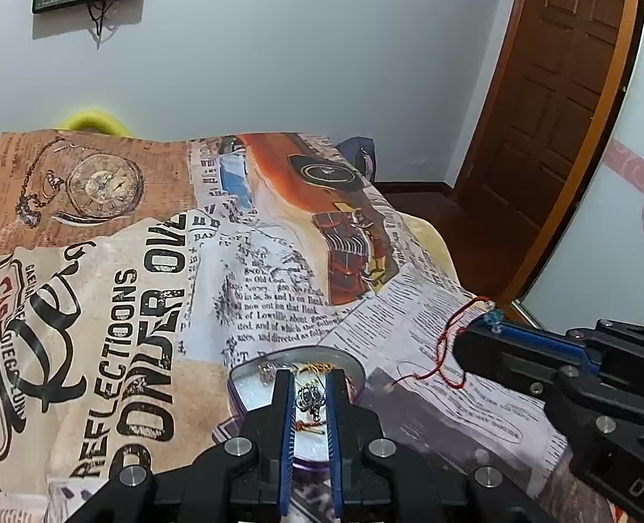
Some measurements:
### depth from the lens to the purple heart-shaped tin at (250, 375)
9.2in

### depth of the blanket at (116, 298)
10.7in

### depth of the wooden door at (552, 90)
54.2in

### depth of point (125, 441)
6.3in

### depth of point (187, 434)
7.6in

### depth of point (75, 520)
1.6in

